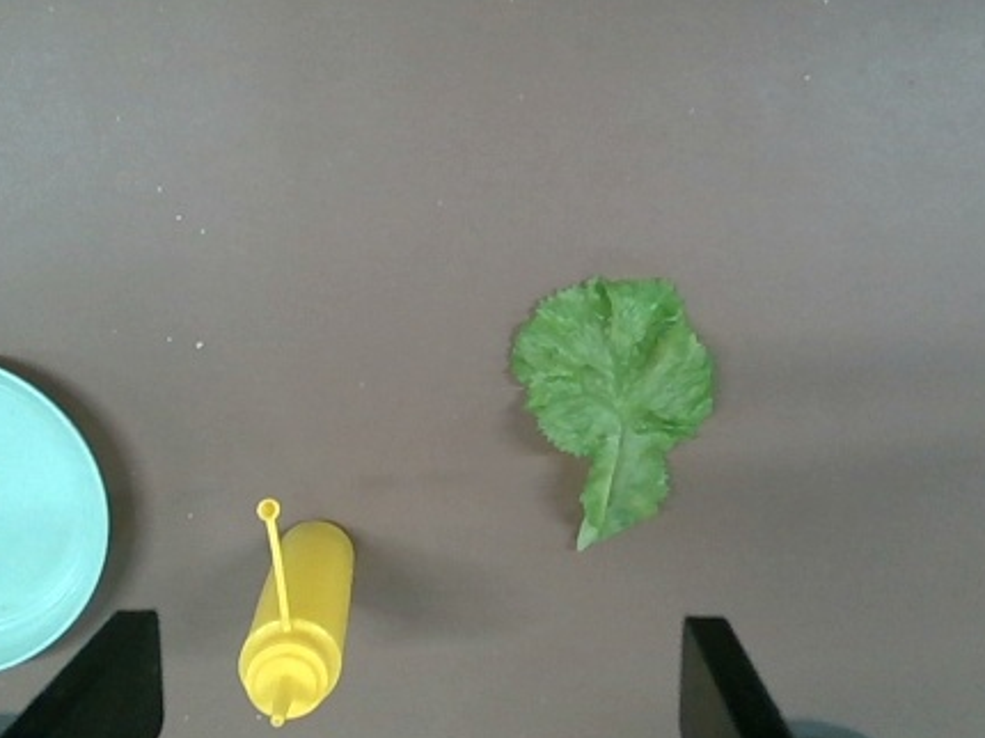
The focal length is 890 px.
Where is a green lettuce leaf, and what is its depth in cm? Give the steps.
Position in the image: (612, 367)
Edge pixels: (581, 282), (661, 500)
Size in pixels = sqrt((661 - 581)**2 + (500 - 282)**2) = 232 px
True size ~ 14.4 cm
Depth = focal length * true size / size in pixels = 890 * 14.4 / 232 = 55.2 cm
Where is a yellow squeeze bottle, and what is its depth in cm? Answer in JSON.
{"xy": [292, 652], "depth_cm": 40.4}
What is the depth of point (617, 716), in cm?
57.7
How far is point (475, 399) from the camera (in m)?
0.548
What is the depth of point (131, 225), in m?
0.525
